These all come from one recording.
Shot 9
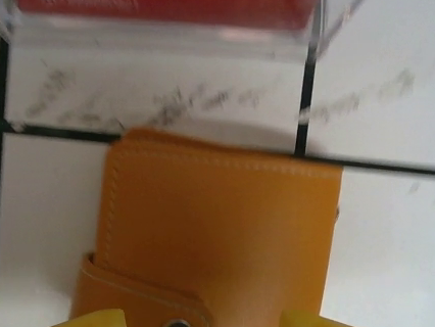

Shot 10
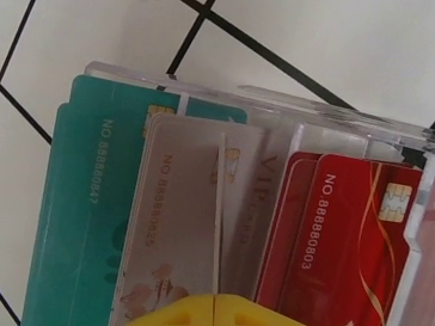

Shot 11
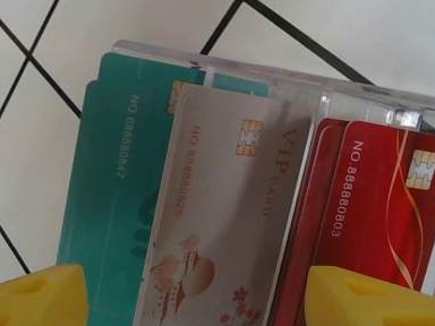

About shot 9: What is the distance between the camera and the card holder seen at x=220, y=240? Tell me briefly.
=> Its depth is about 4.7 inches.
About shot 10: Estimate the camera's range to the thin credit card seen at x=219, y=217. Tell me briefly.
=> 4.8 inches or so.
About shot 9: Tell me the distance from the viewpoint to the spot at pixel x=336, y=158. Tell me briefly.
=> Roughly 5.8 inches.
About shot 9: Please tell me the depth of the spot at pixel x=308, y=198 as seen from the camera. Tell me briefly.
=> Roughly 4.9 inches from the viewpoint.
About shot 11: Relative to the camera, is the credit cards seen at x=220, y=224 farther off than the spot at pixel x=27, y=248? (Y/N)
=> N.
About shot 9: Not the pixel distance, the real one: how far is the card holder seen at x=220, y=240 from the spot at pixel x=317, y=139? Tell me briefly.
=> Somewhere around 2.1 inches.
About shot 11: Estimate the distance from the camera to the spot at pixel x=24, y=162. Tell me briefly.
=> Roughly 10.2 inches from the viewpoint.
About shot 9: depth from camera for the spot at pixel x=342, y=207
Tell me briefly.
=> I'd estimate 5.8 inches.
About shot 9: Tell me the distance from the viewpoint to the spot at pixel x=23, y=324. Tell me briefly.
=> Maybe 4.9 inches.
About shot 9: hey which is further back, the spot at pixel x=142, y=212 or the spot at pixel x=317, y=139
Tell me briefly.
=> The spot at pixel x=317, y=139, by depth.
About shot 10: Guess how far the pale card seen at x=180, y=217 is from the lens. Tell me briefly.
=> 5.2 inches from the camera.
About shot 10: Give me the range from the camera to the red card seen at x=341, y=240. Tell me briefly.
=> Somewhere near 4.9 inches.
